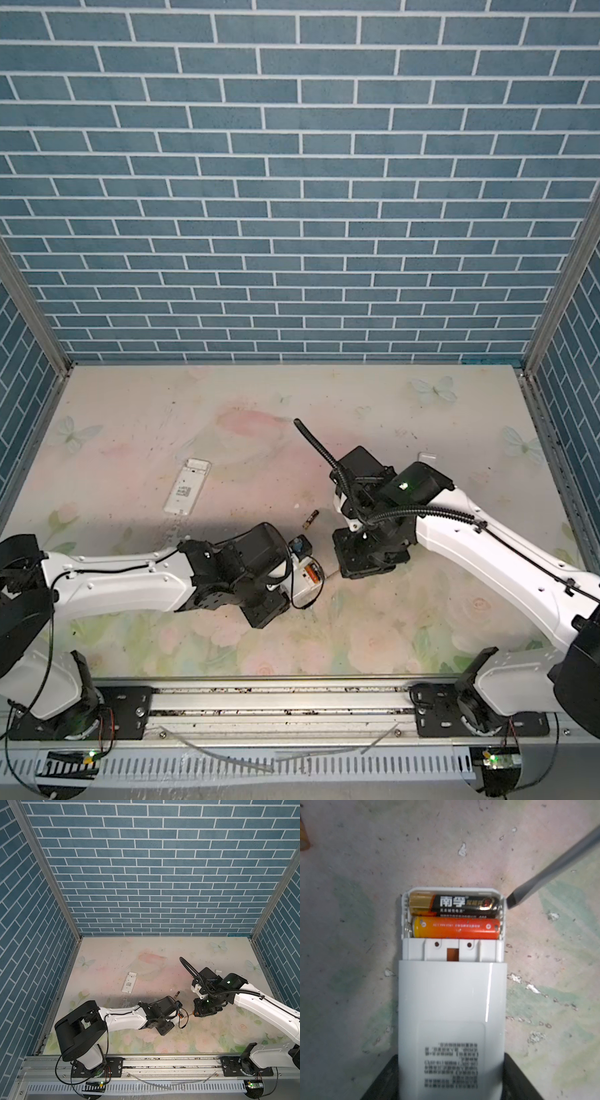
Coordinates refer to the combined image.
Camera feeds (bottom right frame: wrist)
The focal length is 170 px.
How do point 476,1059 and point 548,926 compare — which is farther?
point 548,926

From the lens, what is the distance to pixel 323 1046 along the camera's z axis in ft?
0.303

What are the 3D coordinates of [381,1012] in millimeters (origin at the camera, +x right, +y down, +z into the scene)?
(-40, 34, 94)

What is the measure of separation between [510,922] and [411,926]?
0.187 feet

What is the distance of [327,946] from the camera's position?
0.312 feet

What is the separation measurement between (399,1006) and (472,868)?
8.1 cm

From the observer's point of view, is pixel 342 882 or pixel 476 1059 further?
pixel 342 882

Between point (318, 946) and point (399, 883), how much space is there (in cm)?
5.7

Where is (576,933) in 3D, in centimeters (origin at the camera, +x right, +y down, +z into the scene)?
(7.4, -0.8, 10.0)

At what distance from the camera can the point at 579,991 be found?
0.099 metres

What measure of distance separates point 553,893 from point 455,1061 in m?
0.102

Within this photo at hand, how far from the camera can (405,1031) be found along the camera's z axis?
0.257 feet

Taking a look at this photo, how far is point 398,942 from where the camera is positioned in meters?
0.097

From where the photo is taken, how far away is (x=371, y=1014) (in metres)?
0.094

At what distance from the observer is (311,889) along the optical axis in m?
0.096

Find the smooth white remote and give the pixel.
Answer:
(452, 997)

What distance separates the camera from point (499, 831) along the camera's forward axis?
101 millimetres
